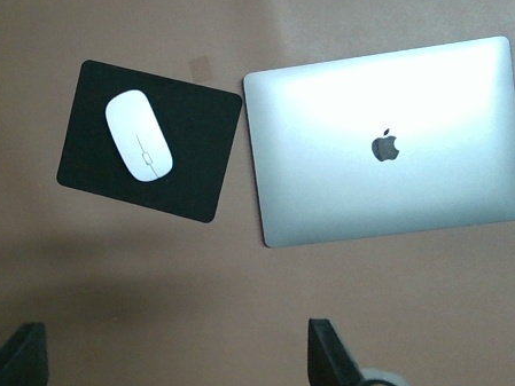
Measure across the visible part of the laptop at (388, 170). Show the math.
Actual span ≈ 20.8 cm
Edges: (375, 55), (396, 233)
Span in the image = √((396 - 375)² + (233 - 55)²) = 179 px
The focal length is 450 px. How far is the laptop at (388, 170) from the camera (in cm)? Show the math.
Distance = focal length × actual span / span in the image = 450 × 20.8 / 179 = 52.3 cm
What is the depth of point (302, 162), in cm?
52.6
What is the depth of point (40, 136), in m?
0.564
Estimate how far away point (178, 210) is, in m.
0.550
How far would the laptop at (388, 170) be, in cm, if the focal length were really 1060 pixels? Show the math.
Distance = focal length × actual span / span in the image = 1060 × 20.8 / 179 = 123.2 cm
